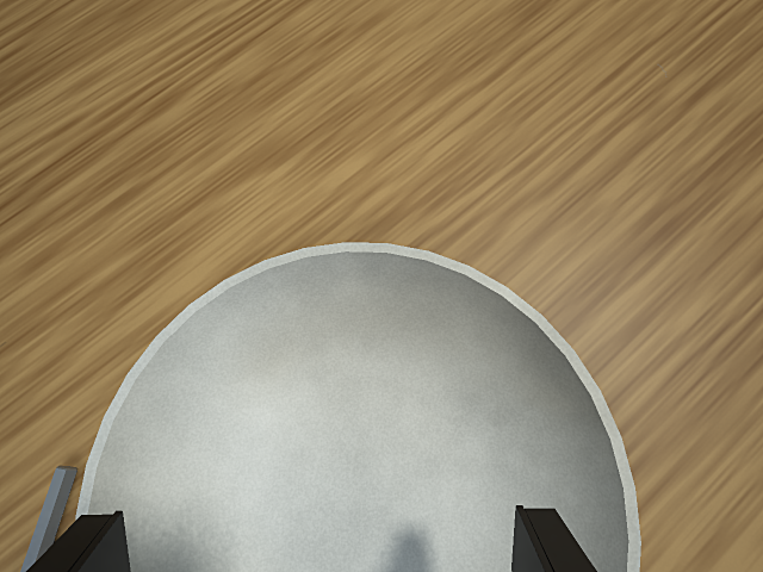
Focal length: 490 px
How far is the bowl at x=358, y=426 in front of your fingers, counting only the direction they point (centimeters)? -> 6
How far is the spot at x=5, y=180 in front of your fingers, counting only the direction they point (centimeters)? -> 12
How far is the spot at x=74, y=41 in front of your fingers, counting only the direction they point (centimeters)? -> 15
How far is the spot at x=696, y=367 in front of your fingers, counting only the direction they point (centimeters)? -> 7
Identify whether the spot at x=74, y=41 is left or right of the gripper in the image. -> left
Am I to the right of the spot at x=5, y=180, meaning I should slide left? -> Yes
